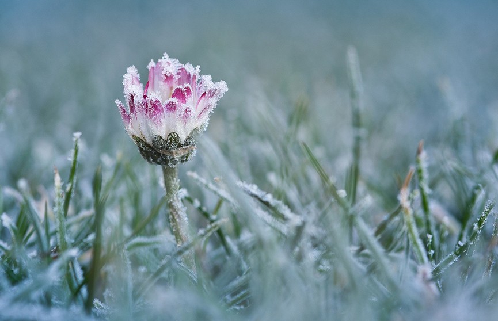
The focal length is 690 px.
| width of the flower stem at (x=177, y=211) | 0.1 inches. |
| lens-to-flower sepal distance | 3.8 inches. |
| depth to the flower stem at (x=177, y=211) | 3.9 inches. |
